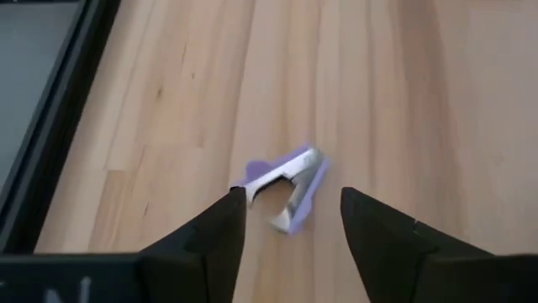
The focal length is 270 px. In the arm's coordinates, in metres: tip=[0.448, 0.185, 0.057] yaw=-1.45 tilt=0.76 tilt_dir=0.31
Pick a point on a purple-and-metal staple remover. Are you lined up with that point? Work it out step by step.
Purple-and-metal staple remover: pixel (296, 169)
Spot straight below the gripper: (306, 224)
Gap right in the picture ≈ -0.004 m
Gap up in the picture ≈ 0.034 m
Picture right, in the arm's axes = (cos(yaw), sin(yaw)) = (cos(-1.45), sin(-1.45)) = (0.121, -0.993)
Picture up, in the arm's axes = (-sin(yaw), cos(yaw)) = (0.993, 0.121)
Move = gap right × picture right + gap up × picture up = -0.004 × (0.121, -0.993) + 0.034 × (0.993, 0.121) = (0.033, 0.008) m
New position = tip + move = (0.448, 0.185) + (0.033, 0.008) = (0.481, 0.193) m
Distance to move = √(0.033² + 0.008²) = 0.034 m
Lined up (within 0.02 m)? 0.034 ≥ 0.02, so no
